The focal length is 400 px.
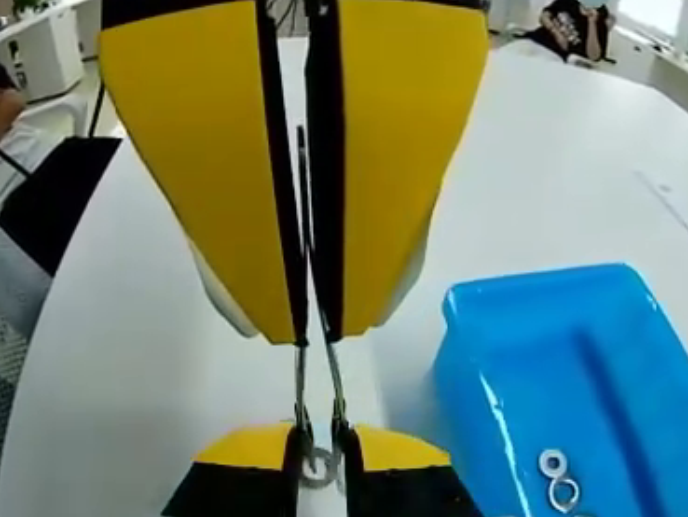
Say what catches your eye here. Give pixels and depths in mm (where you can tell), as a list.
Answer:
- tweezers [336, 387]
- white table [137, 351]: 184 mm

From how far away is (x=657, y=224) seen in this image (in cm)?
29.8

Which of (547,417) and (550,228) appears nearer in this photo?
(547,417)

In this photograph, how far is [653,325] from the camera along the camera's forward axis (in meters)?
0.155

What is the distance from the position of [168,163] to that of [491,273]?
0.230 m

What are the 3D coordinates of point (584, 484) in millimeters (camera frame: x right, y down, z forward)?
(116, 109, 141)

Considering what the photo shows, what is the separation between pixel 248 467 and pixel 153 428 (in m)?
0.106

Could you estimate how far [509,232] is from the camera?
0.271 metres

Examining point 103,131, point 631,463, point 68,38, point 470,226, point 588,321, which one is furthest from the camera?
point 68,38

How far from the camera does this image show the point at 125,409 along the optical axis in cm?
16.0

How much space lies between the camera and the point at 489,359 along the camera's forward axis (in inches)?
7.52

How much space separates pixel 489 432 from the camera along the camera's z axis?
12.6 centimetres

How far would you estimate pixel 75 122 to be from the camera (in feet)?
2.630

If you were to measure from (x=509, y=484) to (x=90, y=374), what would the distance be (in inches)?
7.84

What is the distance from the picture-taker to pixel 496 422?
12.0cm

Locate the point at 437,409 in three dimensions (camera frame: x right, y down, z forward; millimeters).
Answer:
(45, 72, 175)

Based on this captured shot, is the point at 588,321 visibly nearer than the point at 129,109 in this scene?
No
